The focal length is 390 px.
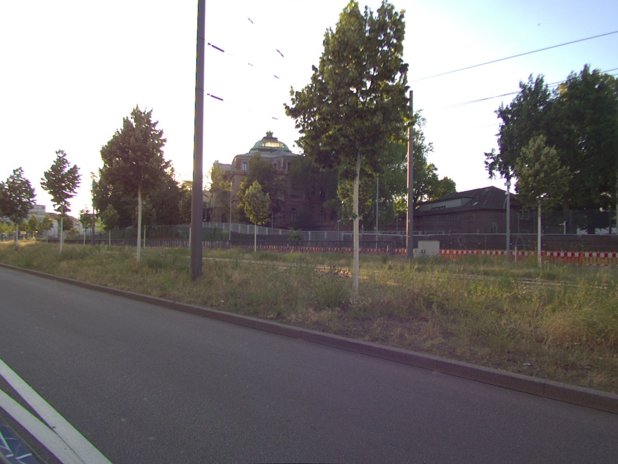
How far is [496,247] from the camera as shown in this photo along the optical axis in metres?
29.6

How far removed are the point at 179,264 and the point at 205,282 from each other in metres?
4.68

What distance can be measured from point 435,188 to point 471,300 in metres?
72.7

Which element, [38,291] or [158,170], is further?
[158,170]

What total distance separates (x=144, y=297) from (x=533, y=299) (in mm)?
8345

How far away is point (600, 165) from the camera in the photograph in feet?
105

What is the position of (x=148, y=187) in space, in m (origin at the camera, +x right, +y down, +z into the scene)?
(-5.90, -1.58, 14.00)

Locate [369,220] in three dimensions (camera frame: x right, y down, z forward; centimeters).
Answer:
(855, -155, 5436)

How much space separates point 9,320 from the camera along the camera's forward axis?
22.5 feet

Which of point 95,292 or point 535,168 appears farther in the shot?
point 535,168

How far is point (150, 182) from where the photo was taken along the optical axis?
13.8 meters

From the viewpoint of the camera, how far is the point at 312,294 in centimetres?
937

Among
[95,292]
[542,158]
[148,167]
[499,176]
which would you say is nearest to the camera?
[95,292]

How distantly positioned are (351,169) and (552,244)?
2938 cm

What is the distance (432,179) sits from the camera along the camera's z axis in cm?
7807

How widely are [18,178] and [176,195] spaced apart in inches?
1826

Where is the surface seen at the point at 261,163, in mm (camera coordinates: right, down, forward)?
(-9041, -12683, 73306)

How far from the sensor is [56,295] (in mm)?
9919

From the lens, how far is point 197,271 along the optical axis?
11.5 metres

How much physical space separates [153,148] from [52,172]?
34.1 ft

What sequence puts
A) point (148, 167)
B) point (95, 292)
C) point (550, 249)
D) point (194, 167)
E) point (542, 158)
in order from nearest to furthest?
point (95, 292)
point (194, 167)
point (148, 167)
point (542, 158)
point (550, 249)

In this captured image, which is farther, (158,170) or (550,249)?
(550,249)

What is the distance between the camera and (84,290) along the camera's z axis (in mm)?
10728
